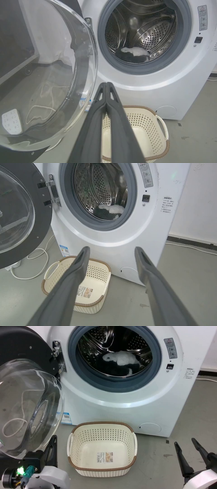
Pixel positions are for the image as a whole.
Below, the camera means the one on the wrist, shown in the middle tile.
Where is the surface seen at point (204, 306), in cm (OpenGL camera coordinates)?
(48.1, -31.3, -53.4)

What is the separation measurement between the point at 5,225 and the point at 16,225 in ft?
0.11

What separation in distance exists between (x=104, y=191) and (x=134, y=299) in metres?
0.71

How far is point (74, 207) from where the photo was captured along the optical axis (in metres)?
0.54

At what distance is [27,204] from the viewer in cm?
42.8

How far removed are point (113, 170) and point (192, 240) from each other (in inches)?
31.21

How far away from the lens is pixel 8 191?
367mm

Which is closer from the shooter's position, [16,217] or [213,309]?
[16,217]

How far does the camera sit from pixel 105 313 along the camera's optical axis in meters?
0.54

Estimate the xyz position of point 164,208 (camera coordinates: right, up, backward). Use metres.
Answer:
(0.174, 0.111, -0.340)

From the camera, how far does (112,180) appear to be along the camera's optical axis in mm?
738

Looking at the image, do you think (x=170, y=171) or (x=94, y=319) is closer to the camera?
(x=170, y=171)

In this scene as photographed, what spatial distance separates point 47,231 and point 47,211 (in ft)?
0.30

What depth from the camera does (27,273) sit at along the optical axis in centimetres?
74.4

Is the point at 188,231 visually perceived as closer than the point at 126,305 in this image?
No

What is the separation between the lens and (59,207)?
561 mm

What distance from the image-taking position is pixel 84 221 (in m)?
0.55
